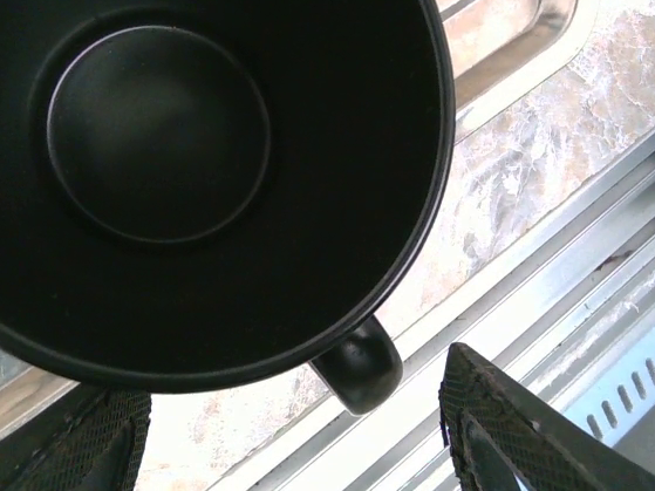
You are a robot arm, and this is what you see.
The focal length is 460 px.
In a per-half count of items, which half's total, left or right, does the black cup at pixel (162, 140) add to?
Left
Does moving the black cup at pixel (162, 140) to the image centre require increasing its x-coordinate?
Yes
